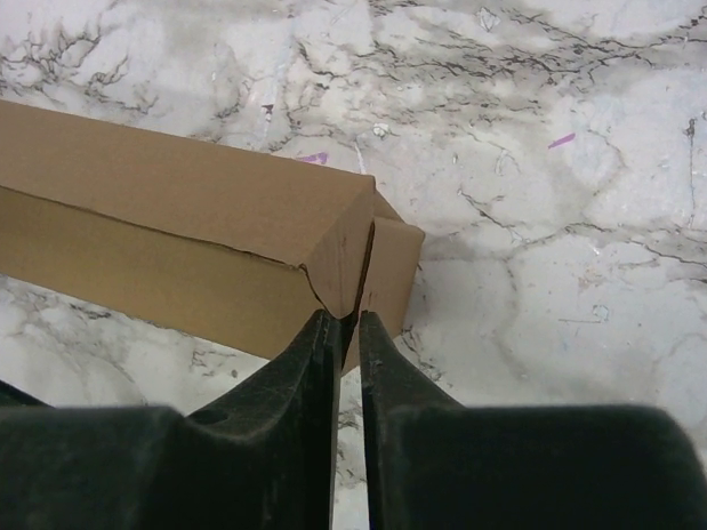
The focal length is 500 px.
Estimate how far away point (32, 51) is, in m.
0.300
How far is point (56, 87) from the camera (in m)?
0.296
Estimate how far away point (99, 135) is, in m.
0.183
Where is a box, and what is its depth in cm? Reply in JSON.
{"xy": [205, 235], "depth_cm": 14.1}
